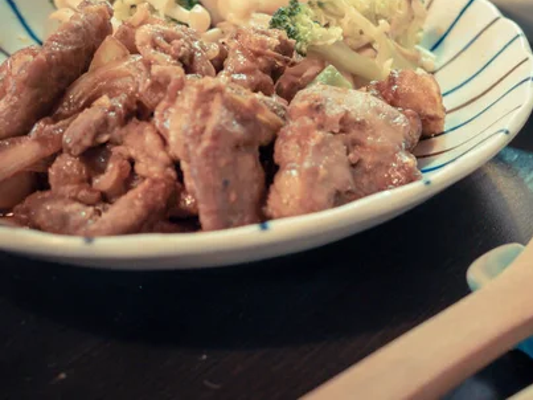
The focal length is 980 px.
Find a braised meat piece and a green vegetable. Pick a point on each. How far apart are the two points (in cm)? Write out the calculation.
Braised meat piece: pixel (106, 187), depth ≈ 27.3 cm
Green vegetable: pixel (359, 24), depth ≈ 34.7 cm
Offset in the image plane ≈ 8.6 cm
Depth offset = 34.7 - 27.3 = 7.4 cm
Straight-line distance = √(offset in the image plane² + depth offset²) = √(8.6² + 7.4²) = 11.3 cm
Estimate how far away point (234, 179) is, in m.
0.265
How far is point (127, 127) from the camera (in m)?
0.279
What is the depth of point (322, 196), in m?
0.267
